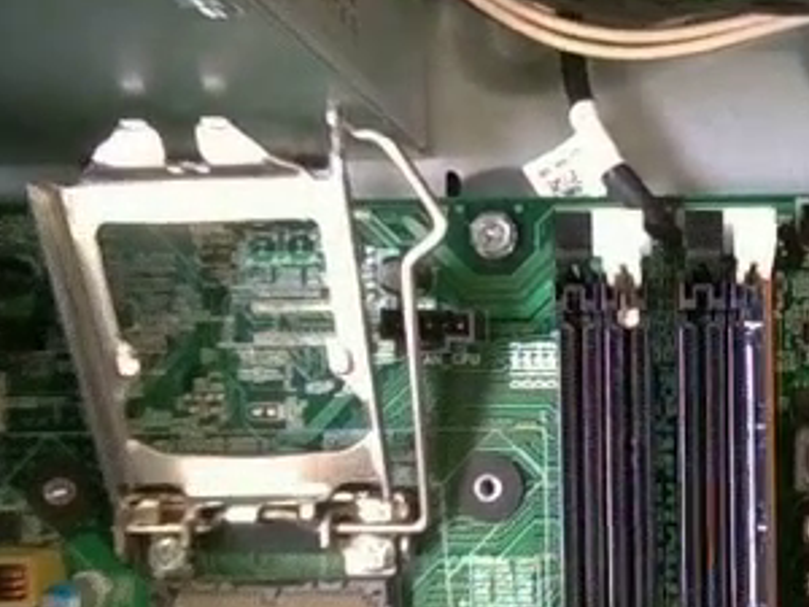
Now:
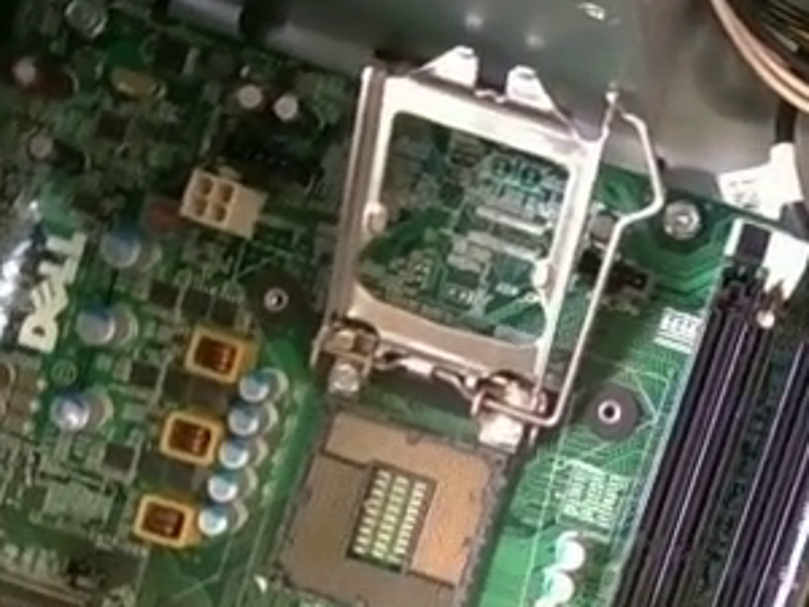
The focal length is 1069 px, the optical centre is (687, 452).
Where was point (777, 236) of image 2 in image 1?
[601, 214]
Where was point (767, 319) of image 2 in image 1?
[630, 316]
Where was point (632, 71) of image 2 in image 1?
[342, 77]
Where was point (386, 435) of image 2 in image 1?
[238, 605]
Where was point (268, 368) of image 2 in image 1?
[80, 573]
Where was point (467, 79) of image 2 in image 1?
[155, 158]
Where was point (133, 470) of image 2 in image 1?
out of view
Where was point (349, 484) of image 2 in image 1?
out of view
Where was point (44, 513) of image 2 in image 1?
out of view
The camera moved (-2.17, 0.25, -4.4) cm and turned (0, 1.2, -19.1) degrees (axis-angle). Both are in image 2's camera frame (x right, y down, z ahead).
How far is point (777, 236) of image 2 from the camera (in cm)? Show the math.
Match in image 1: (601, 214)
Lens distortion: small
Without the rotation = (601, 214) rotated by (0, -1.2, 19.1) degrees = (662, 195)
Shift in x = 662 - 777 = -115 px
Pixels from centre = 662 - 687 = -25 px
Depth = (focal length × move right - pixels from centre × move ahead) / shift = (1069 × (-2.17) - (-25) × (-4.4)) / (-115) = (-2319.73 - 110) / (-115) = -2429.73 / (-115) = 21.1 cm
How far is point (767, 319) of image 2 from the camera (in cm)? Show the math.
Match in image 1: (630, 316)
Lens distortion: small
Without the rotation = (630, 316) rotated by (0, -1.2, 19.1) degrees = (656, 301)
Shift in x = 656 - 767 = -111 px
Pixels from centre = 656 - 687 = -31 px
Depth = (focal length × move right - pixels from centre × move ahead) / shift = (1069 × (-2.17) - (-31) × (-4.4)) / (-111) = (-2319.73 - 136.4) / (-111) = -2456.13 / (-111) = 22.1 cm
